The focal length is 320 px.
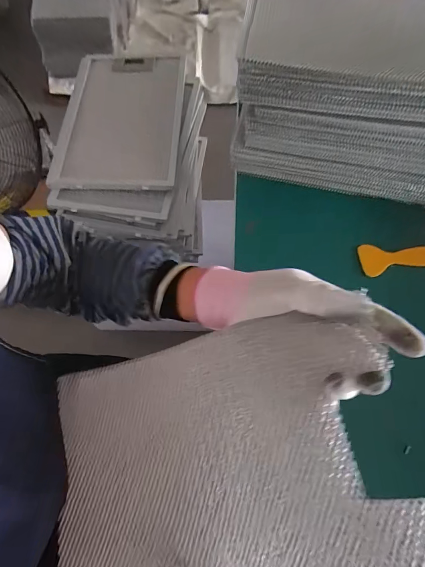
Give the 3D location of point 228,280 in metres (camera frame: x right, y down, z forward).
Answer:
(0.012, 0.003, 0.293)

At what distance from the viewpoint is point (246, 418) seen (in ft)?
0.812

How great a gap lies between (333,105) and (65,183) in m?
0.425

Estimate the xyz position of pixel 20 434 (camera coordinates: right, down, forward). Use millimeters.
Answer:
(-143, 114, 210)

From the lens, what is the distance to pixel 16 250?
272mm

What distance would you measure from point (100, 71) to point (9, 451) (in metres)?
0.795

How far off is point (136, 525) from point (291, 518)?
153 mm

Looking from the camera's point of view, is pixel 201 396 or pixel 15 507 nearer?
pixel 15 507

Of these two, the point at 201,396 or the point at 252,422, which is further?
the point at 201,396

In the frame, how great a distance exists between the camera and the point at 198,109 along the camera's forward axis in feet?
2.311

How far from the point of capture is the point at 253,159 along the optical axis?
0.510m

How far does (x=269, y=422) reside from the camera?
236mm

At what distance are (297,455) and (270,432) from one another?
0.025 m

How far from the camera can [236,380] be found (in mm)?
263

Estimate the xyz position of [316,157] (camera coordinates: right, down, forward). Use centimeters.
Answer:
(14.4, -17.0, 49.1)

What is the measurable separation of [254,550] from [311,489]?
2.80 inches

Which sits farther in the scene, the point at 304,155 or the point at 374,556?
the point at 304,155

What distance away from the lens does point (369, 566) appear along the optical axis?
0.175 meters

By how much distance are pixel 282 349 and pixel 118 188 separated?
43.9 cm

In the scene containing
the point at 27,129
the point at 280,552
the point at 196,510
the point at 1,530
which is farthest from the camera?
the point at 27,129

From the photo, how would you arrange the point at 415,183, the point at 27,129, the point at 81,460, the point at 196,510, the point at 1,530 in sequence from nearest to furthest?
1. the point at 1,530
2. the point at 196,510
3. the point at 81,460
4. the point at 415,183
5. the point at 27,129

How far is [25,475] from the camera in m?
0.200

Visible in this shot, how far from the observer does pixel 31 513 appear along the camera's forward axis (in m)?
0.194
